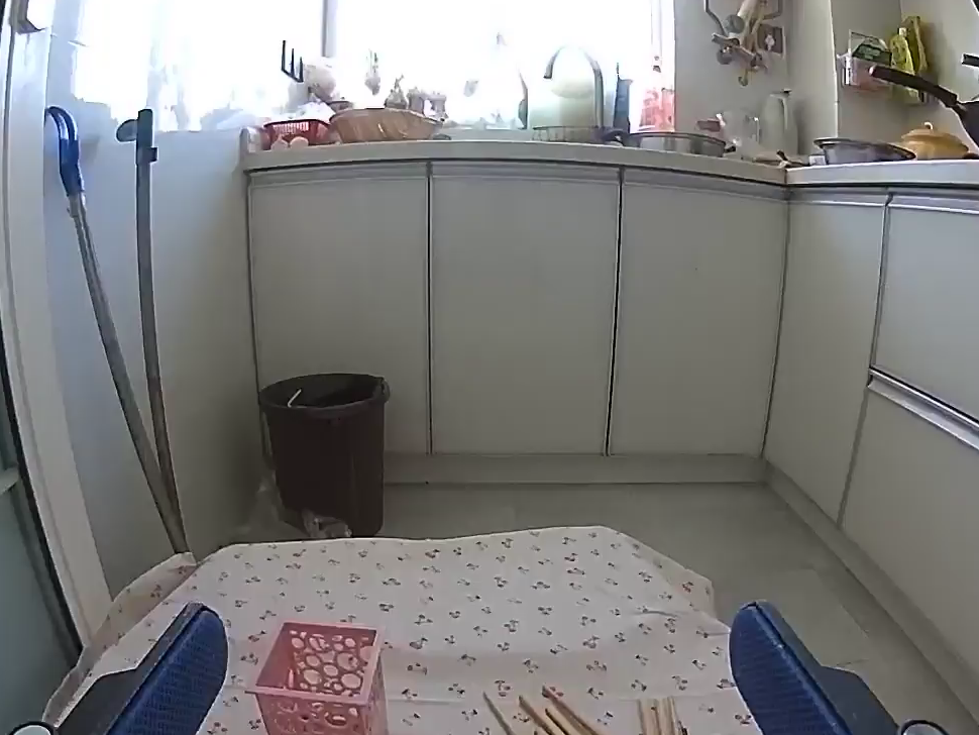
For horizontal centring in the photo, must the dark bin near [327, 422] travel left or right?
right

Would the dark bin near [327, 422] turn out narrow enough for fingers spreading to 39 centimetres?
yes

